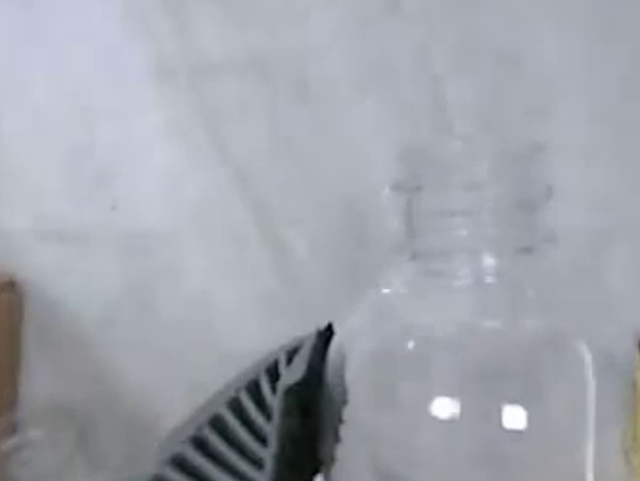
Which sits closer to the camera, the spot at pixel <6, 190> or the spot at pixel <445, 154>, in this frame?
The spot at pixel <445, 154>.
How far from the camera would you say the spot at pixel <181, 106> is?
17.9 centimeters.
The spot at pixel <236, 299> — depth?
19.1 centimeters.
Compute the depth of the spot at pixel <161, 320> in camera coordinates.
19.7 centimeters.
